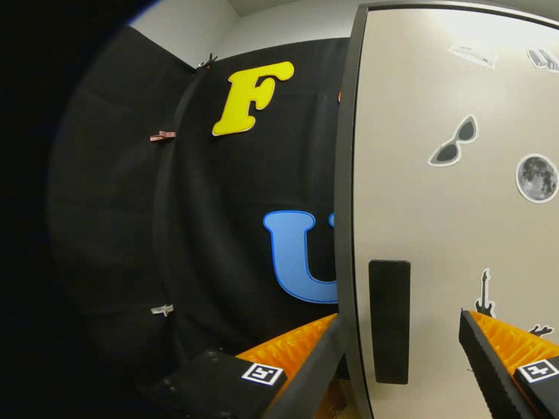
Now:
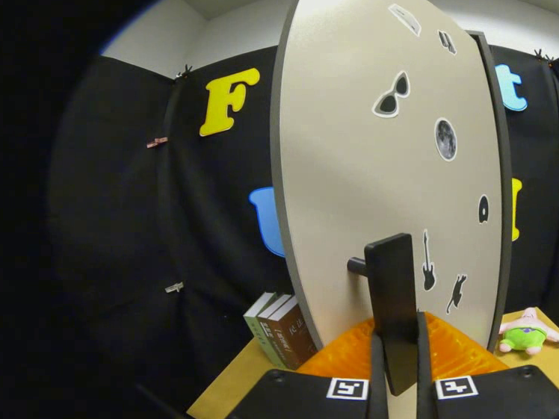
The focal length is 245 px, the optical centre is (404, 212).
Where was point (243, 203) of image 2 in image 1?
[254, 225]
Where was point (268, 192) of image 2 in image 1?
[288, 210]
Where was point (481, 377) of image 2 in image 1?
on the gripper
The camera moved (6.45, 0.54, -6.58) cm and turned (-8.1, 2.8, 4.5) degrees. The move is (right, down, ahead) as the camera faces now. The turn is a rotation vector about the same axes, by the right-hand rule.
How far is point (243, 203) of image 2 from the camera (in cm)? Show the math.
Same point in image 1: (254, 225)
Lens distortion: too large to triangulate
Depth by eye ≈ 65.0 cm
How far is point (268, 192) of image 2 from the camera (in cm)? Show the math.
Same point in image 1: (288, 210)
Lens distortion: too large to triangulate
Depth by eye ≈ 65.2 cm
